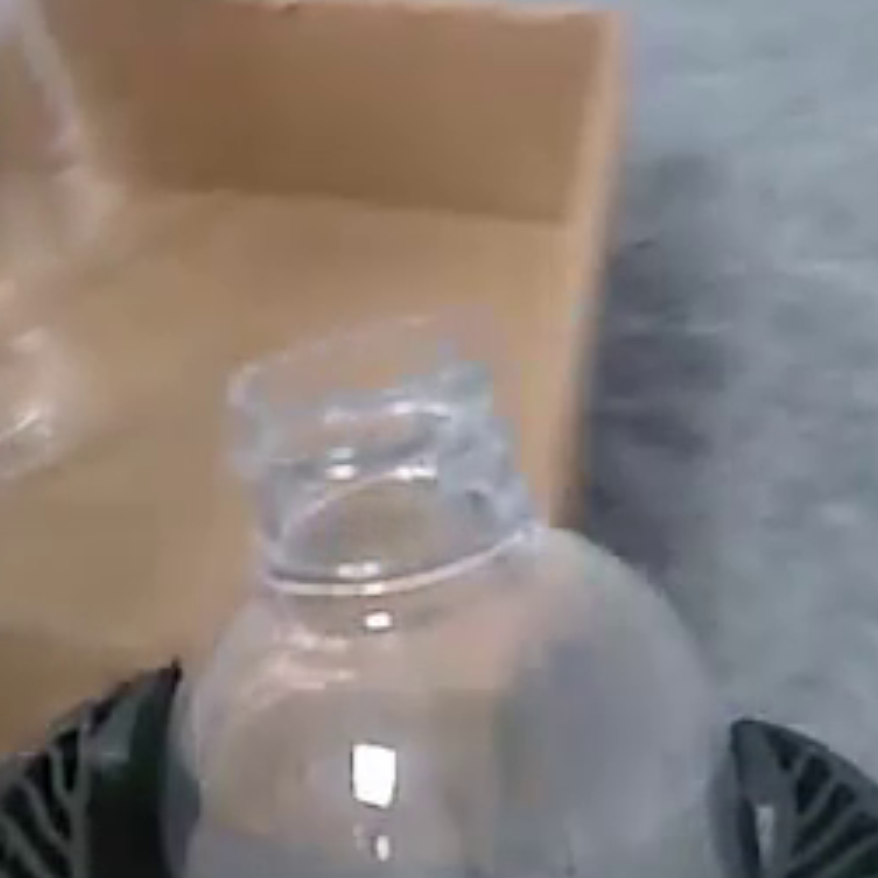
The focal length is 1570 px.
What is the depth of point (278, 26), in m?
0.278
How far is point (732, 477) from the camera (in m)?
0.257
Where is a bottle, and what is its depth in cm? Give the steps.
Pixel: (449, 739)
Opposite edges: (172, 816), (716, 770)
Size in pixels = √((716 - 172)² + (816 - 770)²) = 546 px
Physical size ≈ 4.1 cm
Distance = focal length × physical size / size in pixels = 1570 × 4.1 / 546 = 11.8 cm
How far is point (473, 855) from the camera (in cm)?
11.5
